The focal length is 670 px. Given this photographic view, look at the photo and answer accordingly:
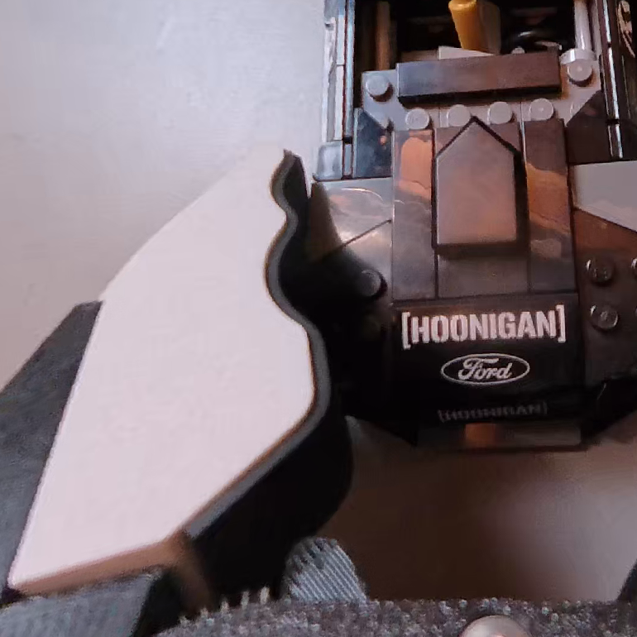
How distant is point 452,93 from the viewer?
0.398 ft

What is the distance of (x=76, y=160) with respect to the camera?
179mm

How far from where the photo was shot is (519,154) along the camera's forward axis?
0.11 metres

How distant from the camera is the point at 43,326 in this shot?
175mm

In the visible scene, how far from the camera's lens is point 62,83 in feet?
0.60

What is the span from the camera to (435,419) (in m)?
0.12

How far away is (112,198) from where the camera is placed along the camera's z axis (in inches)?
6.86

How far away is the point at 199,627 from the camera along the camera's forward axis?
0.06 metres
